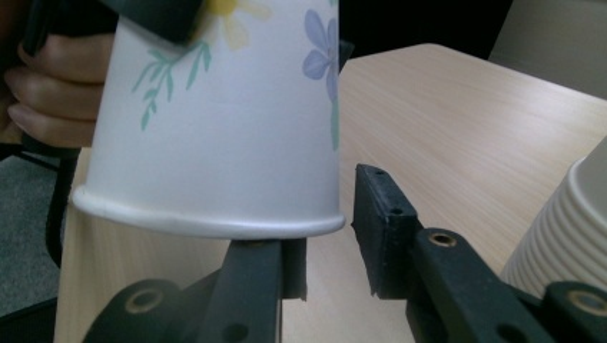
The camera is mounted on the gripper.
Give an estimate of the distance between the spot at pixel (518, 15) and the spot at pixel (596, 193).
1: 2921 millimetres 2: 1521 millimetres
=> 2
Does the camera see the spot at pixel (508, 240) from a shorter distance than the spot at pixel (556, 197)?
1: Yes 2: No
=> 2
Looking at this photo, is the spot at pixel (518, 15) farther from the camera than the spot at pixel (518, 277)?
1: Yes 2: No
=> 1
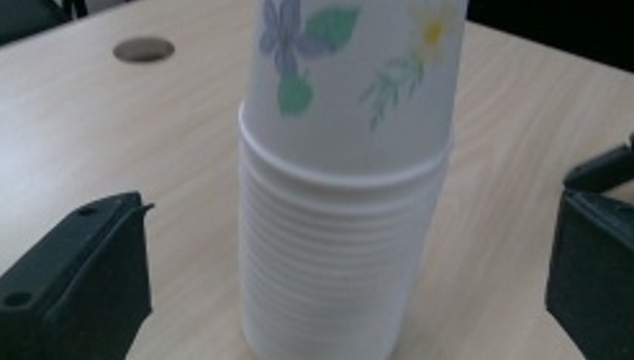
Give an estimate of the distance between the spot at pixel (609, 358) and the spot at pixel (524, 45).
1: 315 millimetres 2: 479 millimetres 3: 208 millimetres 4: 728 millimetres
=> 2
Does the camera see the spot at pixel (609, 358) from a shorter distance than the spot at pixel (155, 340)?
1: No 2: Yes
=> 2
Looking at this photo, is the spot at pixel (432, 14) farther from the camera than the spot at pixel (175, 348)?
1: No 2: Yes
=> 1
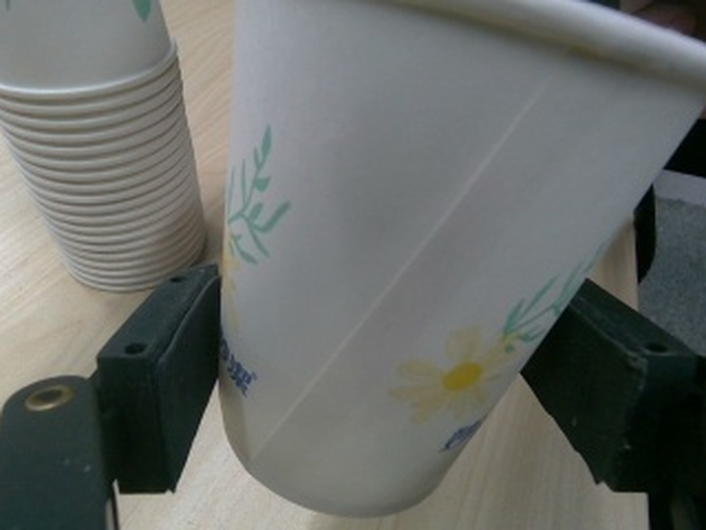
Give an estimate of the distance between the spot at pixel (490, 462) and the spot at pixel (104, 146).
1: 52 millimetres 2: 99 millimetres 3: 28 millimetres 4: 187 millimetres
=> 4
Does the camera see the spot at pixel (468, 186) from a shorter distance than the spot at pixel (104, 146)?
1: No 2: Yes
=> 2
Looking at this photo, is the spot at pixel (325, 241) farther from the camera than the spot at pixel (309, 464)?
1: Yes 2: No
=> 2
